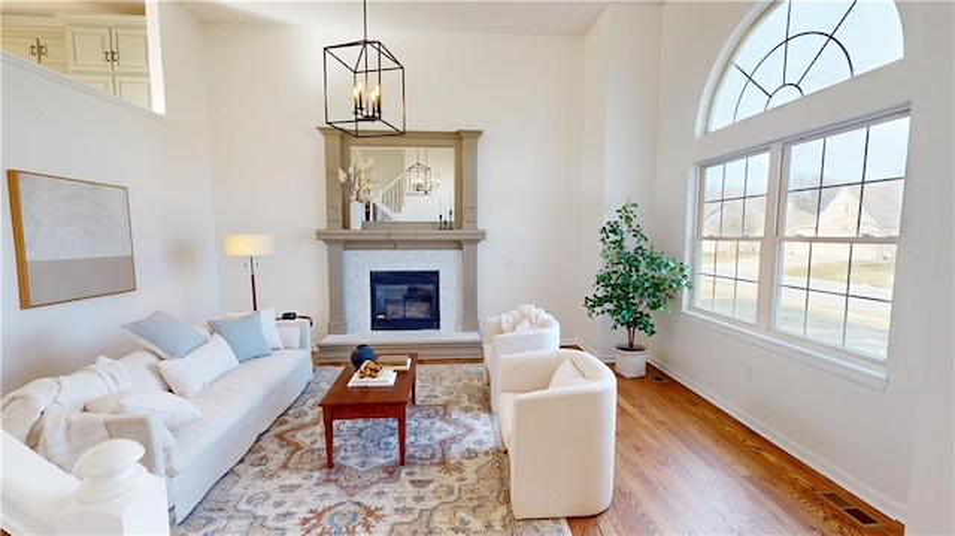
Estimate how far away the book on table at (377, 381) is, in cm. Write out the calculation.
Edge pixels: (349, 379), (397, 377)
Physical span ≈ 33.5 cm
Span in pixels = √((397 - 349)² + (379 - 377)²) = 48 px
Focal length ≈ 400 px
Distance = focal length · physical span / span in pixels = 400 · 33.5 / 48 = 279.2 cm
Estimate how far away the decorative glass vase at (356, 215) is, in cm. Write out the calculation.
Edge pixels: (357, 200), (357, 230)
Physical span ≈ 37.0 cm
Span in pixels = 230 - 200 = 30 px
Distance = focal length · physical span / span in pixels = 400 · 37.0 / 30 = 493.3 cm
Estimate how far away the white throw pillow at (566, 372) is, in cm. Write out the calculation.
Edge pixels: (548, 385), (589, 380)
Physical span ≈ 25.2 cm
Span in pixels = √((589 - 548)² + (385 - 380)²) = 41 px
Distance = focal length · physical span / span in pixels = 400 · 25.2 / 41 = 245.9 cm
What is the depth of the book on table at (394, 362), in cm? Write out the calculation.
Edge pixels: (376, 361), (412, 361)
Physical span ≈ 29.4 cm
Span in pixels = 412 - 376 = 36 px
Distance = focal length · physical span / span in pixels = 400 · 29.4 / 36 = 326.7 cm
